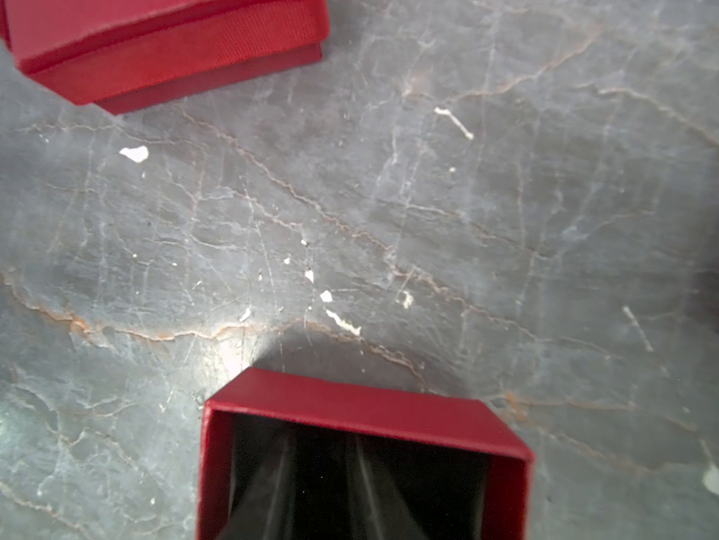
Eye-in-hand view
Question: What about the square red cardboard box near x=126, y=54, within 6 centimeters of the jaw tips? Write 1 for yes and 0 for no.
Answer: 0

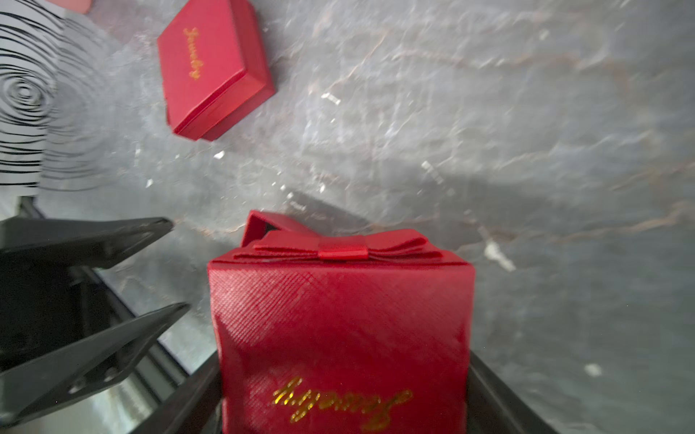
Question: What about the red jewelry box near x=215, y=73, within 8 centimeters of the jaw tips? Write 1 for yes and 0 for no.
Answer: 0

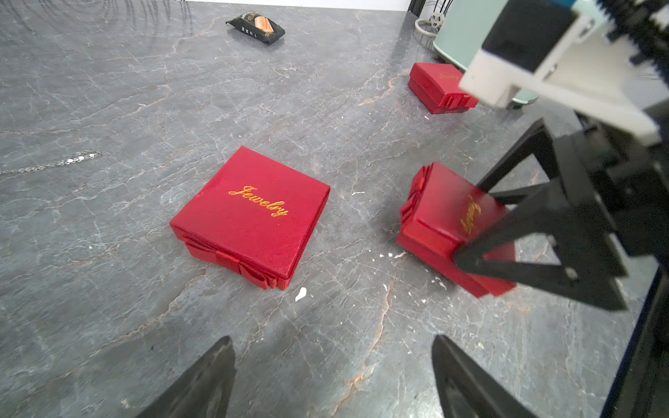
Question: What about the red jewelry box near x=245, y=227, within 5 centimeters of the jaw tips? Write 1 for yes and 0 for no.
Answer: 0

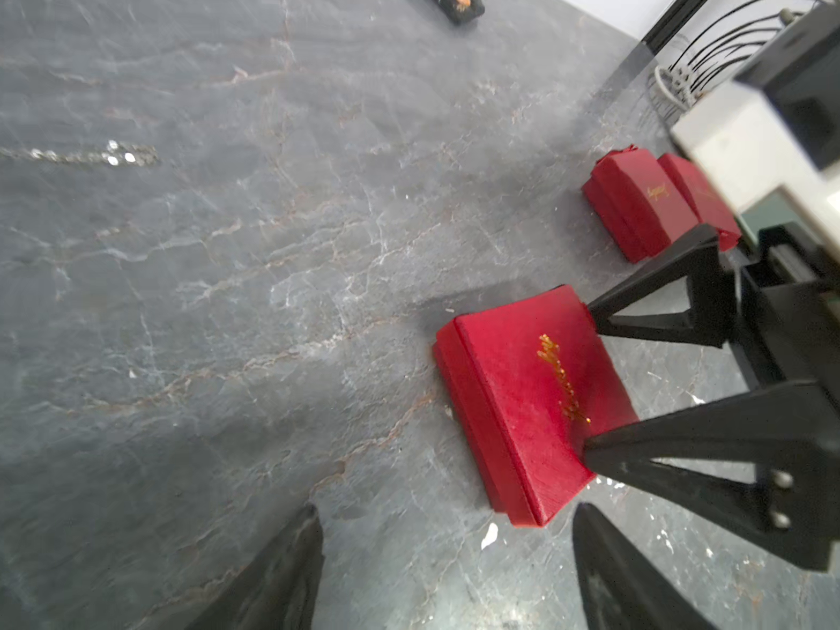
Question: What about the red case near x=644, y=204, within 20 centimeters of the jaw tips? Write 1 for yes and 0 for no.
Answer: 0

